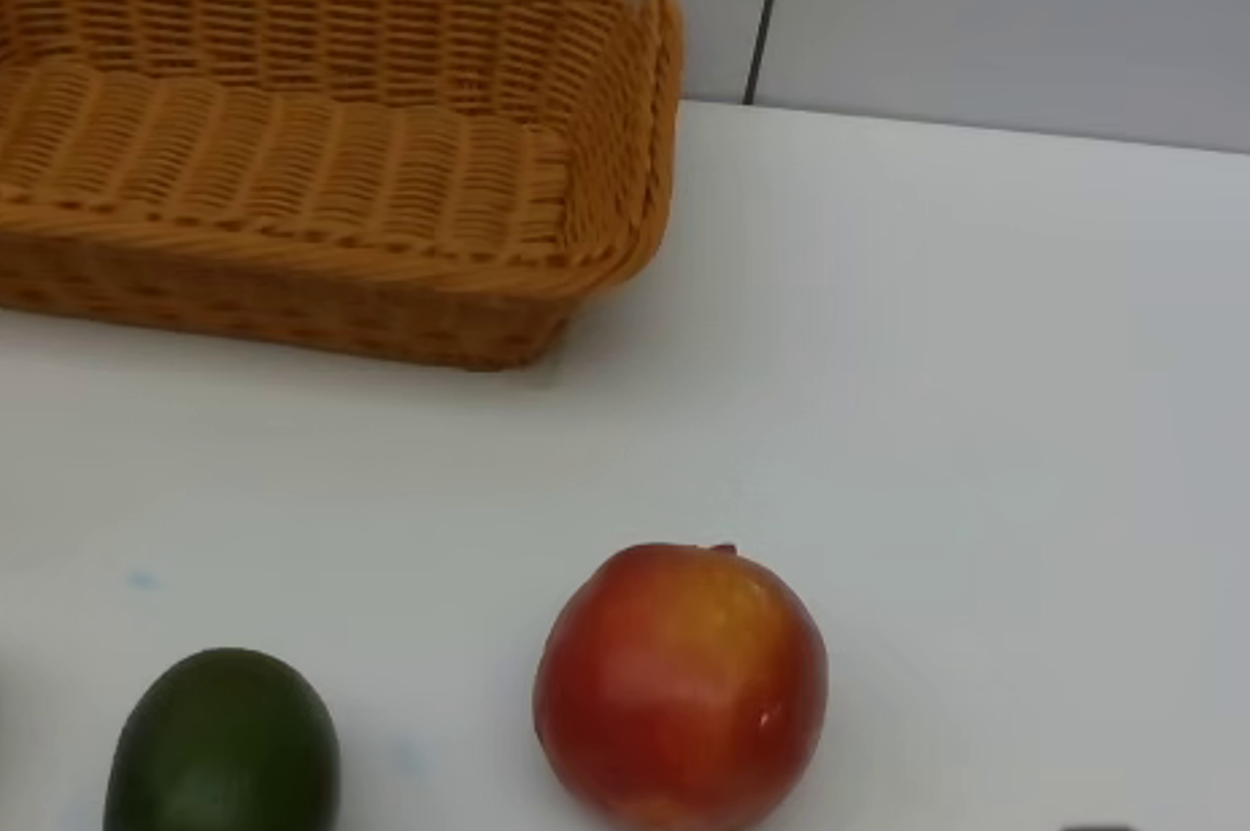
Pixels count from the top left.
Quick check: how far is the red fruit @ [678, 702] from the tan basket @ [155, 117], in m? About 0.362m.
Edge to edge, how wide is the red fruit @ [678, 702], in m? 0.071m
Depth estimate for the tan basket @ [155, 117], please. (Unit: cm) It's roughly 64.7cm from the lens.
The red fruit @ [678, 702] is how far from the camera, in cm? About 40.1cm.
